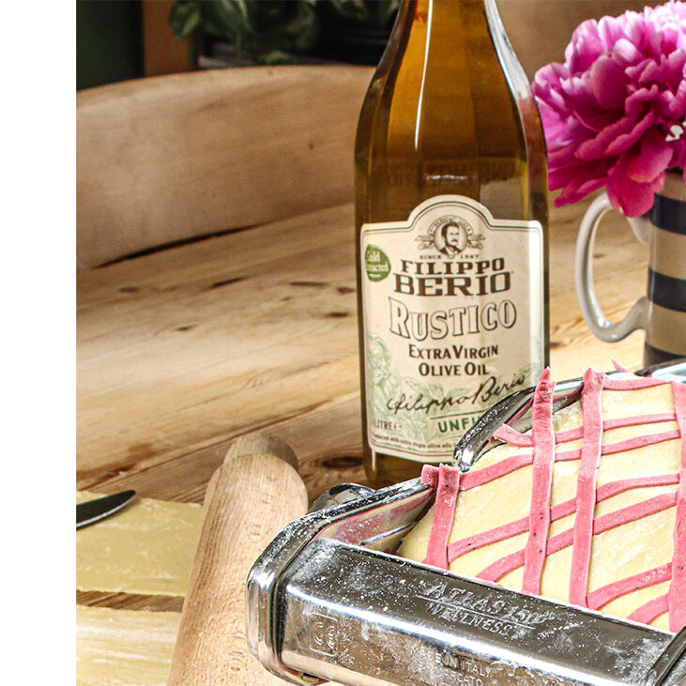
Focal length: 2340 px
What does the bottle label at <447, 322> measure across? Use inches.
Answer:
Probably around 3.6in.
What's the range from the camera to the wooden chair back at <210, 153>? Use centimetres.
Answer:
182.0cm, roughly.
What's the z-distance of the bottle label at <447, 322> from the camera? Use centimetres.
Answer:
It's roughly 116.7cm from the lens.
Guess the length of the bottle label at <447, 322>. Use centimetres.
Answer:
Maybe 13.2cm.
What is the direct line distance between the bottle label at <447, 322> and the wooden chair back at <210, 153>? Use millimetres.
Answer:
They're about 716mm apart.
